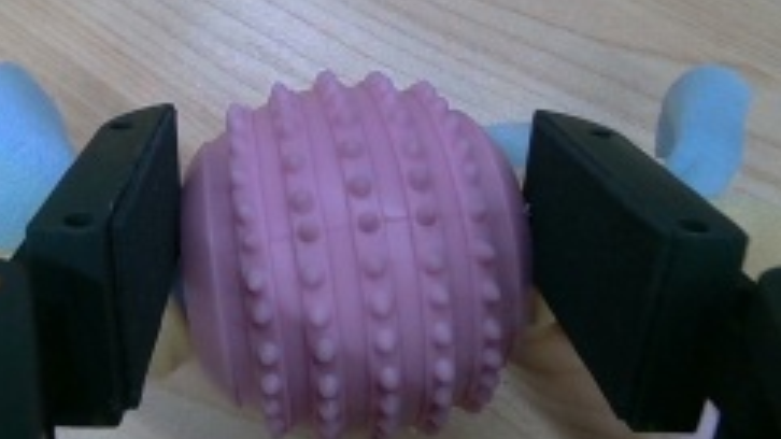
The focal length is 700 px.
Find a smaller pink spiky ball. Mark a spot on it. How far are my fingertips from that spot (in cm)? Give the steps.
Where the fingertips would meet: pixel (351, 179), depth: about 11.2 cm
Smaller pink spiky ball: pixel (356, 237), depth: about 8.5 cm
Ahead = object depth - fingertip depth = 8.5 - 11.2 = -2.7 cm
Right of the fingertips: about -0.1 cm
Down from the fingertips: about 0.5 cm
Distance = sqrt(ahead^2 + right^2 + down^2) = sqrt((-2.7)^2 + (-0.1)^2 + 0.5^2) = 2.7 cm
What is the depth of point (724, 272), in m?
0.069
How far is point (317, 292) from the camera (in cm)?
8.4
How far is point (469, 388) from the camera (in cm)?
9.1
